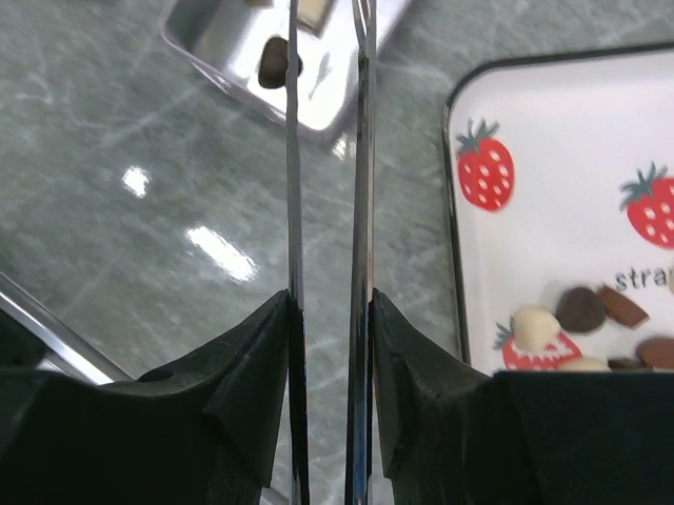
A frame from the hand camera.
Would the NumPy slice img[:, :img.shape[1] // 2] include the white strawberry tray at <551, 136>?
no

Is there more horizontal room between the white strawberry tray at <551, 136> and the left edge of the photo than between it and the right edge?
yes

